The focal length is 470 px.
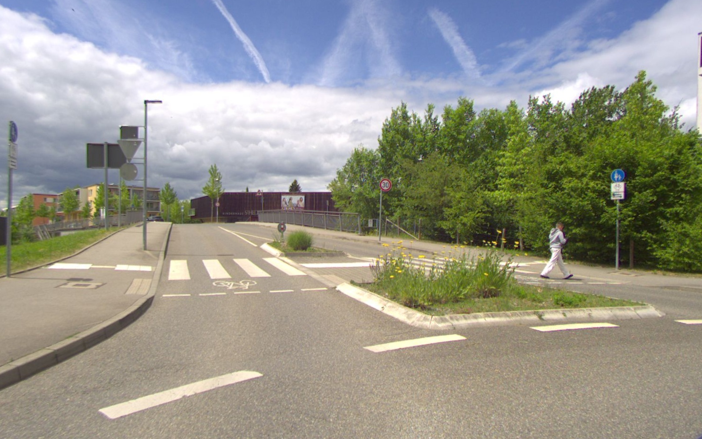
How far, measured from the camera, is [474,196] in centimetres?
2271

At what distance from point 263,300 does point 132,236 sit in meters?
14.3

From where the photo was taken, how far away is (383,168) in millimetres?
33169

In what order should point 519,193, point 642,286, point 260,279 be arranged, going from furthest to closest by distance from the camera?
1. point 519,193
2. point 642,286
3. point 260,279

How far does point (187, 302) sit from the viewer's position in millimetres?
7929

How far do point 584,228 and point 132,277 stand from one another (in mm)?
14795

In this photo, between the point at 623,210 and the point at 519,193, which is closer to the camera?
the point at 623,210

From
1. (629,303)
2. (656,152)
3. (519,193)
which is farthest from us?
(519,193)

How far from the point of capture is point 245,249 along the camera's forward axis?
18.0 m

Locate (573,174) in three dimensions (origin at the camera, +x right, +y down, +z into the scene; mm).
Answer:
(8135, -1577, 18110)

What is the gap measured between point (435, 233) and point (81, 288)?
1902 cm

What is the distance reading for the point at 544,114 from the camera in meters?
29.9

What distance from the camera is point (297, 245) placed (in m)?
17.4

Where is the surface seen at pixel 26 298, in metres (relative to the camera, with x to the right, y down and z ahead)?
(-5.25, 1.24, 7.14)

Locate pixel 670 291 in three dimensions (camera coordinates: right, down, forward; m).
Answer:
(7.26, 1.59, 11.42)

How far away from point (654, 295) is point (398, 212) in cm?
2135

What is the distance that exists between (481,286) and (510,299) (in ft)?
2.47

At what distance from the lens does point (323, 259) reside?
15.2 metres

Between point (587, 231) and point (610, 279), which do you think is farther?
point (587, 231)

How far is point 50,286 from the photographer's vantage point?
864cm

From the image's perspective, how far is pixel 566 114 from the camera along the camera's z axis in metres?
29.8

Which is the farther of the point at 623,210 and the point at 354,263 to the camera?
the point at 623,210

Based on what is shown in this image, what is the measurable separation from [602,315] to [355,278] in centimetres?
537
